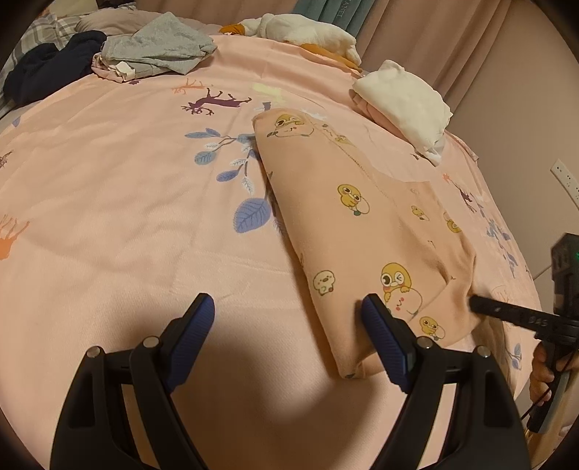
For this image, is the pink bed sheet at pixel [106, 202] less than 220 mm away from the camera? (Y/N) Y
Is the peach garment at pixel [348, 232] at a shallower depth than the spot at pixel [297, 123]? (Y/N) Y
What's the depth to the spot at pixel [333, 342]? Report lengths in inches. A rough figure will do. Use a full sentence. Relative to the camera, the spot at pixel [333, 342] sits at a depth of 4 in.
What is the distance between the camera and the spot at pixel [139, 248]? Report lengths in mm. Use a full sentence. Seen from the camera, the spot at pixel [139, 248] lies at a depth of 115 mm.
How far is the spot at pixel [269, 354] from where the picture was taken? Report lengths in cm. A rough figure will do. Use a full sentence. Along the camera's viewing axis, the spot at pixel [269, 354] is 11 cm out.
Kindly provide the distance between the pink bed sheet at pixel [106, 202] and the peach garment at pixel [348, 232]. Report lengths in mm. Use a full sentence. Going straight from the pink bed sheet at pixel [106, 202] to the peach garment at pixel [348, 232] covers 174 mm.
